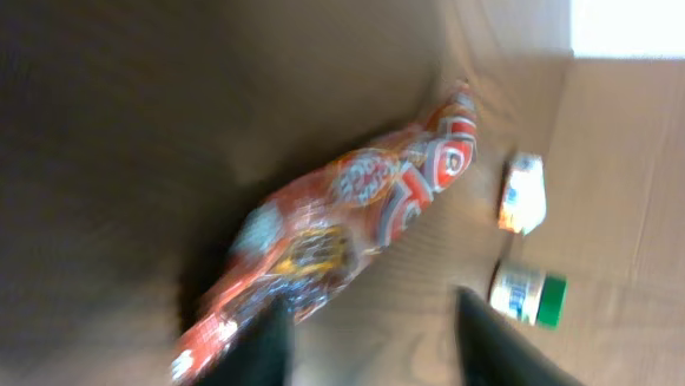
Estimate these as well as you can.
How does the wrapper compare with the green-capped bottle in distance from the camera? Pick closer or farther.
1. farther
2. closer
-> 2
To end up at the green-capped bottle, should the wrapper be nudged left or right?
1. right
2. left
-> 1
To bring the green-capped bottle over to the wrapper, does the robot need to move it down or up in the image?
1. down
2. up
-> 2
